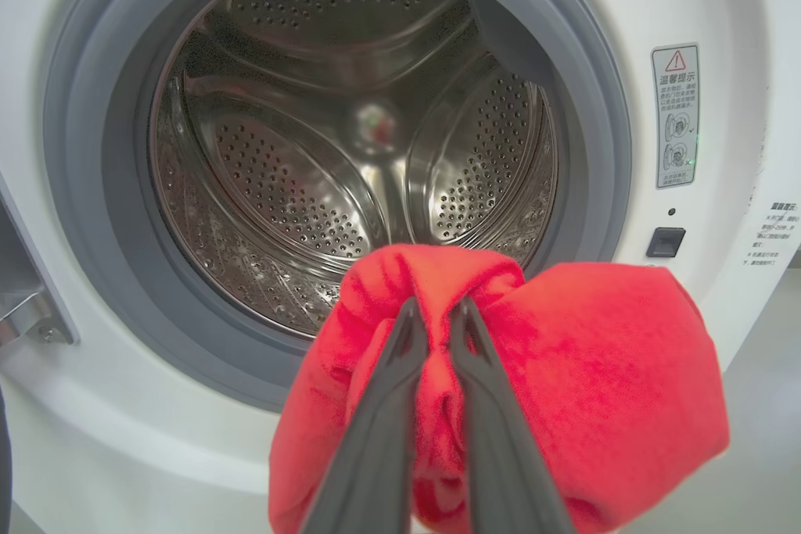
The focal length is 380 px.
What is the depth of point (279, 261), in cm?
60.4
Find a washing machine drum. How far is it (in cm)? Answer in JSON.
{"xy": [349, 128], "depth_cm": 54.7}
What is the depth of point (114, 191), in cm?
21.2
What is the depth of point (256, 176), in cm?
57.0
